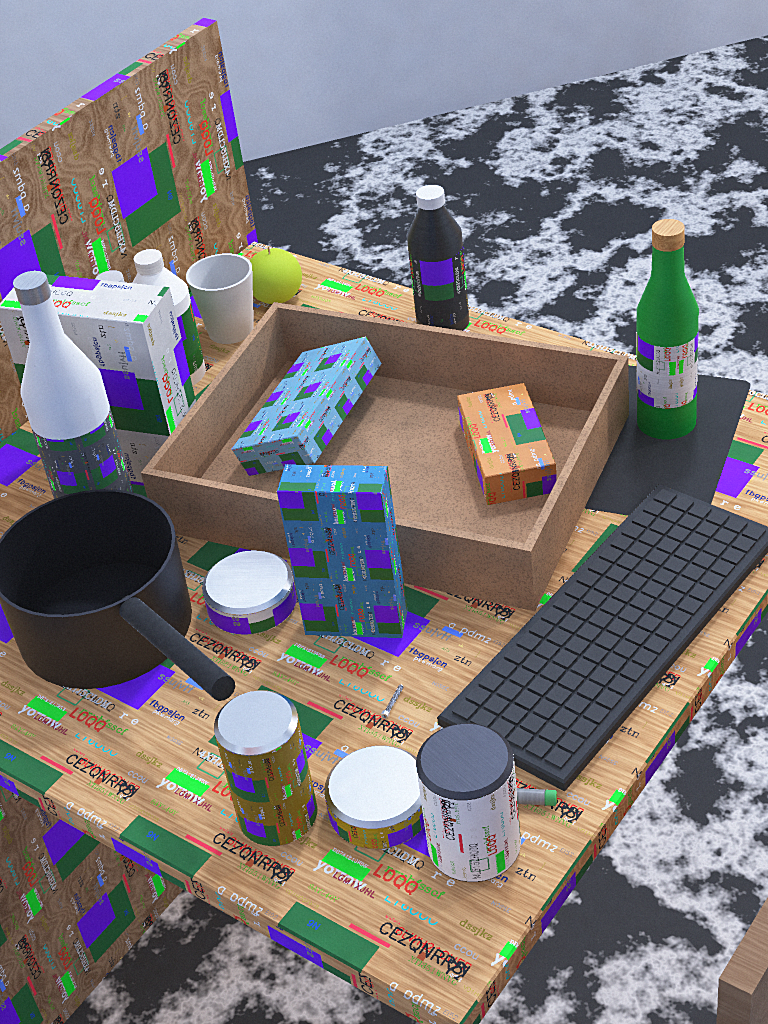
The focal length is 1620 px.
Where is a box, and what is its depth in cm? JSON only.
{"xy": [506, 444], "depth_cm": 160.2}
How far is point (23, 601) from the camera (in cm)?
153.7
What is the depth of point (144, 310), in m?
1.54
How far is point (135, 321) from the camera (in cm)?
153.0
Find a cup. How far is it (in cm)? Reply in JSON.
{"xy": [223, 296], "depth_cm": 180.2}
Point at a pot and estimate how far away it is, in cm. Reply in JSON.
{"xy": [95, 572], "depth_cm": 158.0}
